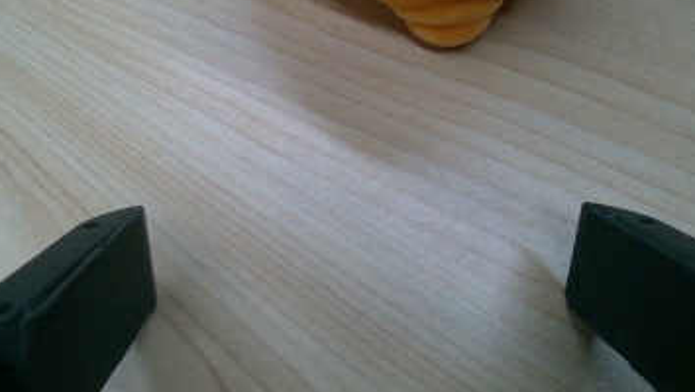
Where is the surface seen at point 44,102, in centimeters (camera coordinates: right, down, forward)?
(-8.8, -2.7, 11.8)

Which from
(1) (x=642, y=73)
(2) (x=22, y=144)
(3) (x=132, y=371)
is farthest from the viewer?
(1) (x=642, y=73)

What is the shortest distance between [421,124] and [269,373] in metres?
0.07

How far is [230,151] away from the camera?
114mm

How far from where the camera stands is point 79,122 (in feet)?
0.38

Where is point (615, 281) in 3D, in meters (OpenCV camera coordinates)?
(0.046, 0.015, 0.076)

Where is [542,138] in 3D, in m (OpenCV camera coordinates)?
(0.054, -0.016, 0.121)

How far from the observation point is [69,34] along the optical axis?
0.13 metres

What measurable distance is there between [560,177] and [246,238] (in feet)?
0.27

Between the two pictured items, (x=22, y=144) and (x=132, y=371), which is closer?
(x=132, y=371)

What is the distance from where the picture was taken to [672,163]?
0.391ft

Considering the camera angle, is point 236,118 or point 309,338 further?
point 236,118

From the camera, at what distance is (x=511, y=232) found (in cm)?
10.8

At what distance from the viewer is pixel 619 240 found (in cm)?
7.4

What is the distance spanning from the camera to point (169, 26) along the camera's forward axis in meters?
0.13

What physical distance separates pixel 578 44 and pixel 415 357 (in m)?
0.11

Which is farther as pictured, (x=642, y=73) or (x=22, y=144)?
(x=642, y=73)

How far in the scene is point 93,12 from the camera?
0.13m

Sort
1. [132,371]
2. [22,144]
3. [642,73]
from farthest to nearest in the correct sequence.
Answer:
[642,73] → [22,144] → [132,371]

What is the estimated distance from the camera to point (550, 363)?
0.310 feet

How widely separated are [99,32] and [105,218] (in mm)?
88

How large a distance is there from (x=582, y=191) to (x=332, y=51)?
0.263 feet
